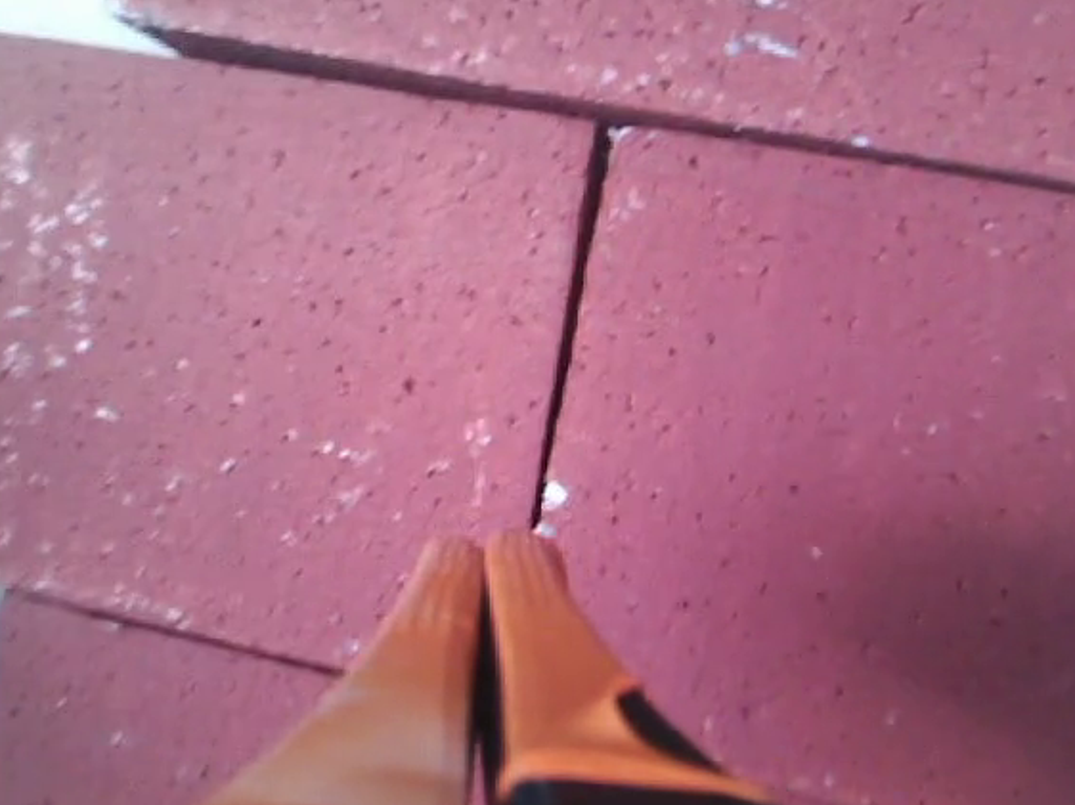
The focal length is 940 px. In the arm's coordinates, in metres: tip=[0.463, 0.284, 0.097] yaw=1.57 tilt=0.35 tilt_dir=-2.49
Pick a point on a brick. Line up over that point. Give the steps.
Brick: pixel (829, 465)
Where the gripper would land: (555, 492)
Offset right in the picture ≈ 0.051 m
Offset up in the picture ≈ 0.008 m
Picture right, in the arm's axes = (cos(yaw), sin(yaw)) = (cos(1.57), sin(1.57)) = (0.001, 1.000)
Picture up, in the arm's axes = (-sin(yaw), cos(yaw)) = (-1.000, 0.001)
Move = offset right * picture right + offset up * picture up = 0.051 * (0.001, 1.000) + 0.008 * (-1.000, 0.001) = (-0.008, 0.051) m
New position = tip + move = (0.463, 0.284) + (-0.008, 0.051) = (0.455, 0.335) m
Length of the move = sqrt((-0.008)^2 + 0.051^2) = 0.052 m
Already lined up (within 0.02 m)? 0.052 >= 0.02, so no
